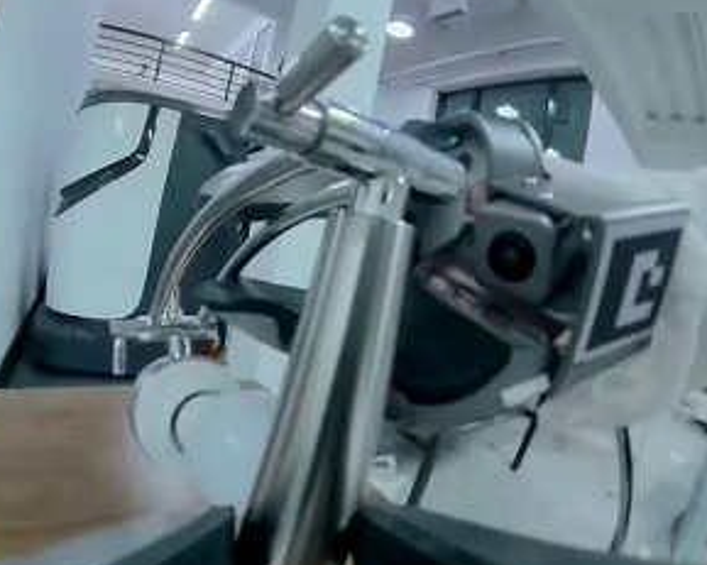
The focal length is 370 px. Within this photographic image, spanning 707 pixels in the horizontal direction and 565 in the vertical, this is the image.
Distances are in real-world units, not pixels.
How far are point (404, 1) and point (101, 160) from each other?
6145 millimetres

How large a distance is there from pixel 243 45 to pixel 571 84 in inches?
214.10

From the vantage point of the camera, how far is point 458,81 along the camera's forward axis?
6.47 metres

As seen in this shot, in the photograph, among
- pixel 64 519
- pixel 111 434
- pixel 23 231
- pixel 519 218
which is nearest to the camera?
pixel 519 218

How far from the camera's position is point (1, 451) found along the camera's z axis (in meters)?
0.20

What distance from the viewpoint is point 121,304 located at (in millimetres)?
1053

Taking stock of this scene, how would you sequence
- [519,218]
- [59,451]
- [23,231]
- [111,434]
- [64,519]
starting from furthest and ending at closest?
[23,231]
[111,434]
[59,451]
[64,519]
[519,218]

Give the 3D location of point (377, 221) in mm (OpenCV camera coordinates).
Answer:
(5, -13, 82)

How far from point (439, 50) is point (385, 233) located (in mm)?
7458

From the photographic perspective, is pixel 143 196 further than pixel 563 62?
No

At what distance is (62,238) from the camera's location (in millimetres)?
982

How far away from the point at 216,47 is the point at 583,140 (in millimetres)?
6045

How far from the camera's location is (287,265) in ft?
3.14

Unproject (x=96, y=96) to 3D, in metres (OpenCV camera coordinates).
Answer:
(-0.810, -0.643, 0.981)

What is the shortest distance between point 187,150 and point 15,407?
1.05m

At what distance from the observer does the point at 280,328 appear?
147 millimetres

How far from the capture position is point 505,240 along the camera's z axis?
114 mm

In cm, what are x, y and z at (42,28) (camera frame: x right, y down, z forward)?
(-90.9, -83.7, 79.4)

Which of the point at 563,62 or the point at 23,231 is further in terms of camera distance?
the point at 563,62

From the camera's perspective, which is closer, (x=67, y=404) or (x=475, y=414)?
(x=475, y=414)

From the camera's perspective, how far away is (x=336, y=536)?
77 mm

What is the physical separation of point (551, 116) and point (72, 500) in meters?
7.18

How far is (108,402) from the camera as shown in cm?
33.4
